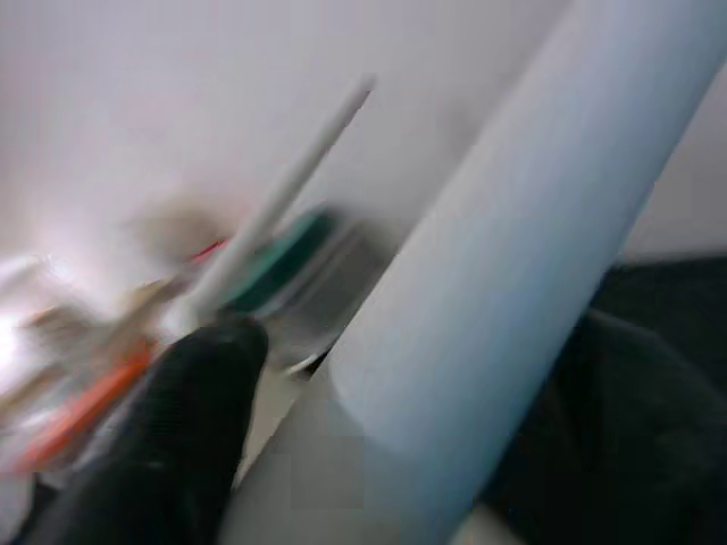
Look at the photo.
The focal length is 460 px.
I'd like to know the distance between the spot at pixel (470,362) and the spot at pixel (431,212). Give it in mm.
Somewhere around 32 millimetres.
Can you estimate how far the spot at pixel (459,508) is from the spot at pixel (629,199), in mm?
Looks like 59 millimetres.
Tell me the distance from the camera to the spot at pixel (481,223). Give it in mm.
About 77 millimetres.
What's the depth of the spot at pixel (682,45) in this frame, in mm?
I'd estimate 84 millimetres.
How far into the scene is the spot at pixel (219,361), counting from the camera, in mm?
76 millimetres.
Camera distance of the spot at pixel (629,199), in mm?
Approximately 81 millimetres.
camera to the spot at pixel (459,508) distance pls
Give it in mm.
About 70 millimetres.
